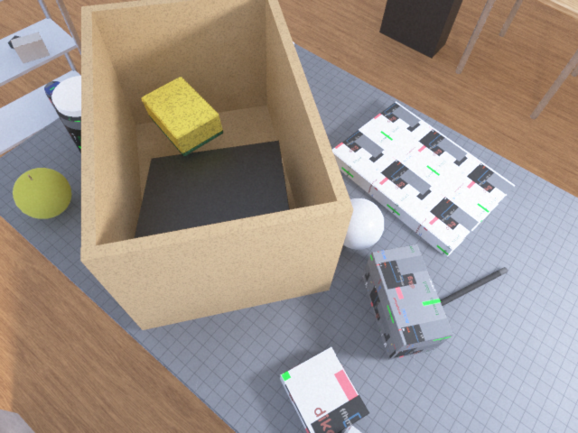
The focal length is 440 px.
Q1. Could you figure out which of the sponge at 182,115 and the spot at pixel 66,41 is farther away?
A1. The spot at pixel 66,41.

Q2. Okay, how far behind the box at 212,188 does the spot at pixel 147,152 sit? A rough figure will do. Don't use digits.
A2. Sixteen centimetres.

Q3. distance from camera to the pen at 473,286? A rough figure will do. Don't use digits.
A3. Sixty-three centimetres.

Q4. From the camera, how far is the spot at pixel 422,311? A rough figure will do. Don't use digits.
A4. Fifty-three centimetres.

Q5. The spot at pixel 65,342: how much farther than the spot at pixel 77,154? A rough figure will do. Don't use digits.
A5. Fifty-nine centimetres.

Q6. does the camera sit more than 100 centimetres from the spot at pixel 283,124
Yes or no?
A6. No.

Q7. Camera-to-spot at pixel 396,179 range? A rough figure will do. Don't use digits.
A7. Sixty-nine centimetres.

